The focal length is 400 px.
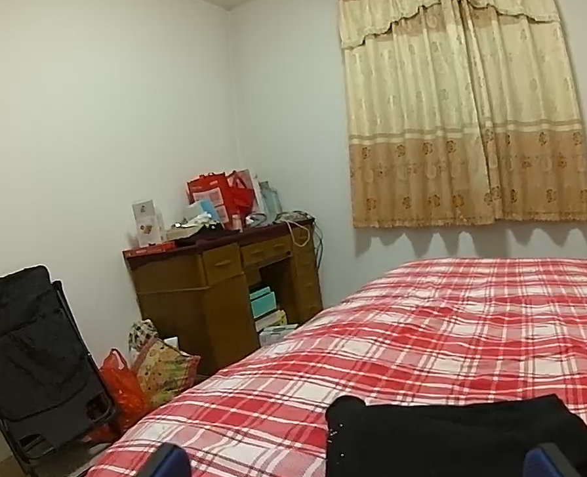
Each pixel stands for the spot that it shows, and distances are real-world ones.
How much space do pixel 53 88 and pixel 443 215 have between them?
244.9 centimetres

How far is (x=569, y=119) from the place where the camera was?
190.5 cm

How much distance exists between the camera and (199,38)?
111.76 inches

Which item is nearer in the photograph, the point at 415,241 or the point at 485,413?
the point at 485,413

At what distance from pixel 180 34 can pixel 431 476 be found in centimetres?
315.3

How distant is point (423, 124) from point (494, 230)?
80.3cm

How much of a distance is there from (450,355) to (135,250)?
6.258 feet

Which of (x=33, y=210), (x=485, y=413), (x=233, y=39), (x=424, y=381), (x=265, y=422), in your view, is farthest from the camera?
(x=233, y=39)

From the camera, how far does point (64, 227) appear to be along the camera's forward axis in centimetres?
189.6

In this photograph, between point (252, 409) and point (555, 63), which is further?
point (555, 63)

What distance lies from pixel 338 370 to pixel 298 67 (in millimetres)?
2728

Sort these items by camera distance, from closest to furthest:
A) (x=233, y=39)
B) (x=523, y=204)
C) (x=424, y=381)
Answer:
(x=424, y=381), (x=523, y=204), (x=233, y=39)

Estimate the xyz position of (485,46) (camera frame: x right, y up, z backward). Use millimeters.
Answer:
(1113, 1276, -2115)

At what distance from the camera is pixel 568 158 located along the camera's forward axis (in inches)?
76.33

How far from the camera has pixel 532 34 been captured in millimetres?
1946

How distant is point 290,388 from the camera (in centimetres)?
55.4

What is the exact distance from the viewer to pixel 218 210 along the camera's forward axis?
2517 mm

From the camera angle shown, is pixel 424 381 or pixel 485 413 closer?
pixel 485 413

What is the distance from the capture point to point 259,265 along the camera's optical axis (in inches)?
92.37

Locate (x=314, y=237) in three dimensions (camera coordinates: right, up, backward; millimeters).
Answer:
(150, 5, -2901)

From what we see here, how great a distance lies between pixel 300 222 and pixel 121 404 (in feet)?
5.32

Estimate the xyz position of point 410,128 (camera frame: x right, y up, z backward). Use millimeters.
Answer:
(714, 723, -2427)

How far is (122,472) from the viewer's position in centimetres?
39.7
